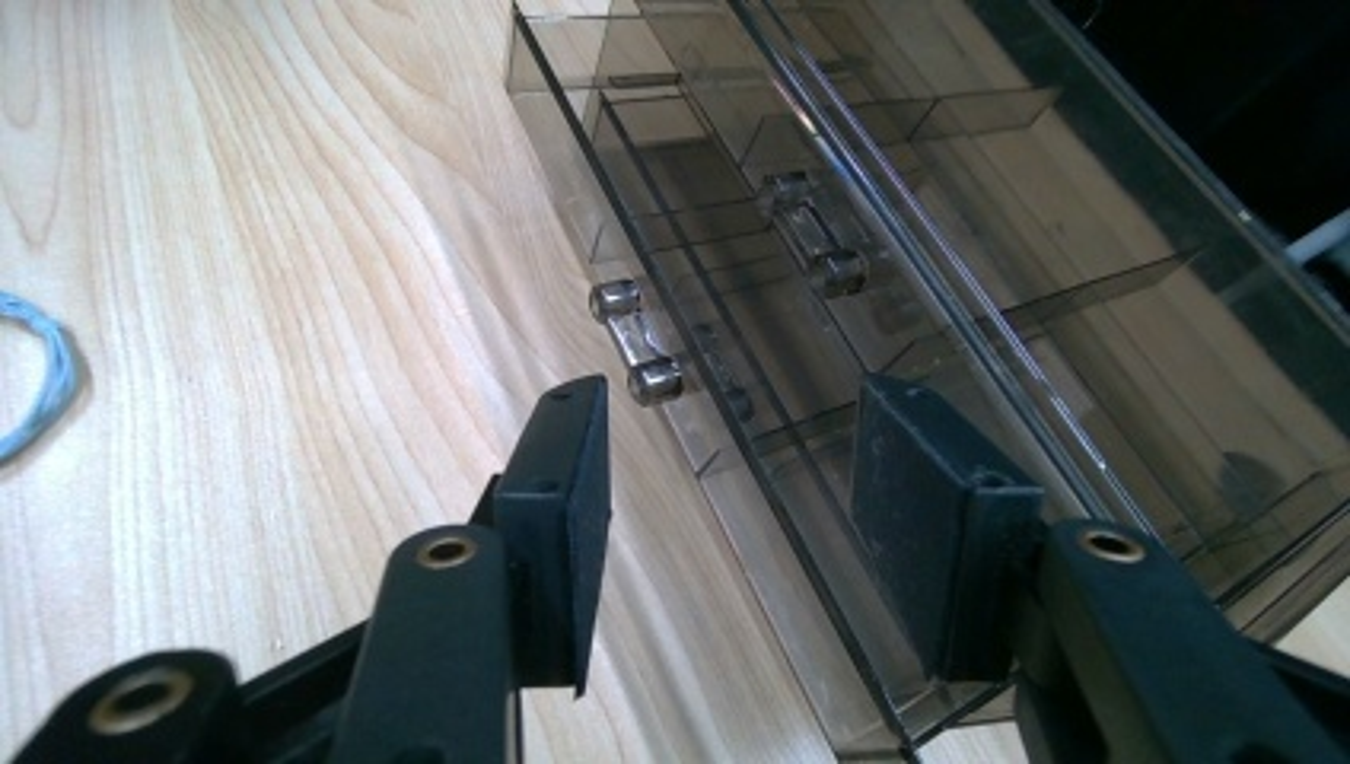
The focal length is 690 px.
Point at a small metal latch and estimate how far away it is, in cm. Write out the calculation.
Position in the image: (616, 294)
Edge pixels: (608, 284), (665, 401)
Size in the image = √((665 − 608)² + (401 − 284)²) = 130 px
Real size ≈ 3.4 cm
Depth = focal length × real size ÷ size in the image = 690 × 3.4 ÷ 130 = 18.0 cm
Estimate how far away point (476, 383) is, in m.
0.218
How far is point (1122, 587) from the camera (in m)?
0.061
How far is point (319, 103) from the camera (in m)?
0.254
